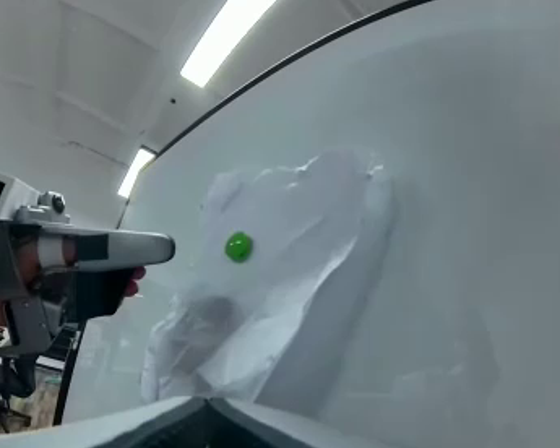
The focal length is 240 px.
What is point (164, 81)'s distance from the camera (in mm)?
2455

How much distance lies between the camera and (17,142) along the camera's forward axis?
2536 millimetres

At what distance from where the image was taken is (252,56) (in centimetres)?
225.5

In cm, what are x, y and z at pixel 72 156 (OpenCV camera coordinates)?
(-336.9, -134.2, 321.0)

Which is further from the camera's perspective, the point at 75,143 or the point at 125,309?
the point at 75,143

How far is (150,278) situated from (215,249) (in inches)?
6.11

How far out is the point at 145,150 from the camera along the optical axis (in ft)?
7.327

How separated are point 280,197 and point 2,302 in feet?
0.886

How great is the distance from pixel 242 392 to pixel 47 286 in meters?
0.178

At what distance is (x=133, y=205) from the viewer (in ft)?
1.928

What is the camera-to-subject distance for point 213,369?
17.0cm

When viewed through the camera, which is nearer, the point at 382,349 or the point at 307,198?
the point at 382,349

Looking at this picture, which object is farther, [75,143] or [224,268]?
[75,143]

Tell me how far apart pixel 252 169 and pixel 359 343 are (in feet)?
0.772

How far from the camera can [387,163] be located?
0.673ft

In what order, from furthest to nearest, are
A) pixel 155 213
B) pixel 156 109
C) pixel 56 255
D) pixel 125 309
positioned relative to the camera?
pixel 156 109 → pixel 155 213 → pixel 125 309 → pixel 56 255

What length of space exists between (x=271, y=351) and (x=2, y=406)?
8.401ft

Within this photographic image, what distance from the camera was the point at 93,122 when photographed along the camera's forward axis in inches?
108.90

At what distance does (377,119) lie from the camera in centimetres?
23.6

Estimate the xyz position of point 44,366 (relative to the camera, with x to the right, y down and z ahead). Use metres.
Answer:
(-3.299, 1.954, 2.039)

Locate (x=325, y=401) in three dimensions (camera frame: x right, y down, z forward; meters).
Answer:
(0.035, 0.108, 0.132)

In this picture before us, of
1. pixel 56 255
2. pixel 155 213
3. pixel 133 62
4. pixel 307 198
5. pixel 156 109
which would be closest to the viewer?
pixel 56 255

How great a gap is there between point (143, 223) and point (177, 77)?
2649 mm
